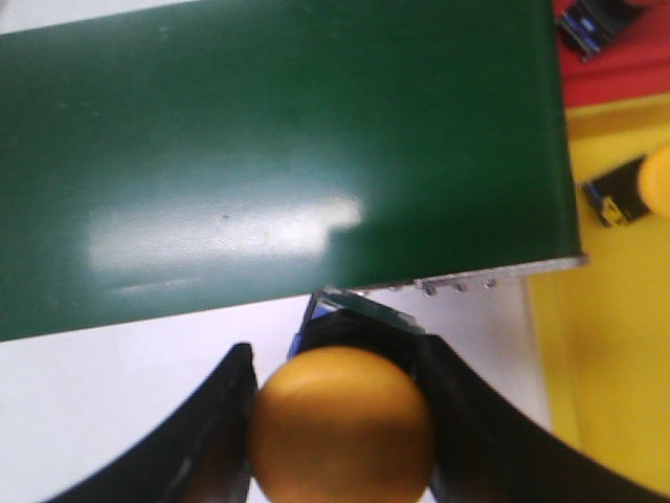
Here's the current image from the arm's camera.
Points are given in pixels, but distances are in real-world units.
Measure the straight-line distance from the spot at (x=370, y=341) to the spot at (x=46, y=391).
Straight-line distance, the spot at (x=370, y=341) to the spot at (x=46, y=391): 28.6cm.
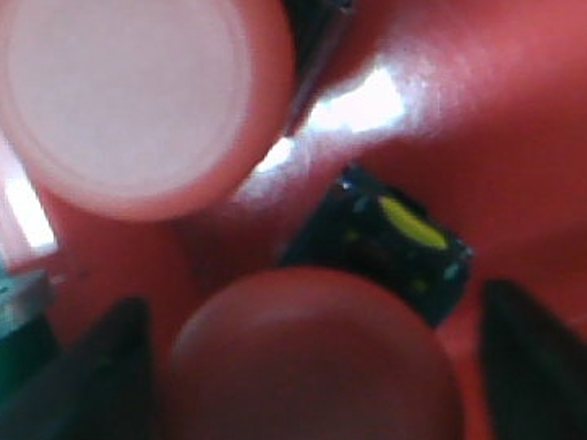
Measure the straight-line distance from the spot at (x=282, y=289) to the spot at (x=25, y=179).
Straight-line distance, the spot at (x=282, y=289) to the spot at (x=25, y=179): 7.1cm.
